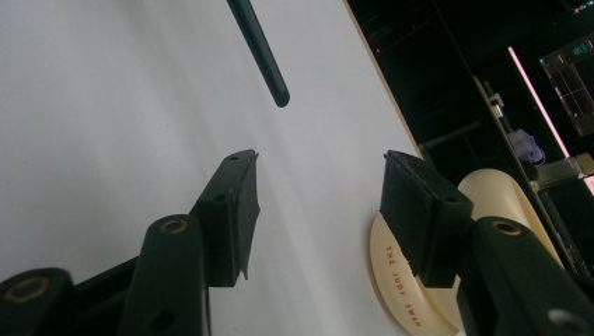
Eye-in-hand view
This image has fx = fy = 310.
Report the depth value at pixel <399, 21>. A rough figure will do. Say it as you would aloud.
One thousand seven hundred eighty-seven millimetres
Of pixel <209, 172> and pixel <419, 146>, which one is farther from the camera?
Pixel <419, 146>
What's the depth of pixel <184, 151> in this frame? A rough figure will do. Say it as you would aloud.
One hundred forty-three millimetres
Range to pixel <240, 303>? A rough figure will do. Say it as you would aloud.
One hundred thirty-three millimetres
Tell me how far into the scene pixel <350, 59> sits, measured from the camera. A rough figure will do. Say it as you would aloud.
Three hundred seventy millimetres
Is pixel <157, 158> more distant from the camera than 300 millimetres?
No
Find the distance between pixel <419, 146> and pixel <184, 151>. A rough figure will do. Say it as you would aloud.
One thousand six hundred seven millimetres
